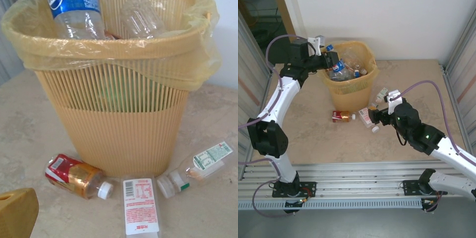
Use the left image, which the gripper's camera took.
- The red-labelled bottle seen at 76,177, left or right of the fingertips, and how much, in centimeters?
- I'd say 11.4 cm left.
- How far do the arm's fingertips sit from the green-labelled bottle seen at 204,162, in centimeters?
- Estimated at 31.5 cm.
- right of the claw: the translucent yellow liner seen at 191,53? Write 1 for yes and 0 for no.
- 1
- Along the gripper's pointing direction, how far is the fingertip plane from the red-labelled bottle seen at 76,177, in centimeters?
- It's 21.9 cm.
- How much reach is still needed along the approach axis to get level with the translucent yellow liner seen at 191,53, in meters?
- Estimated 0.159 m.
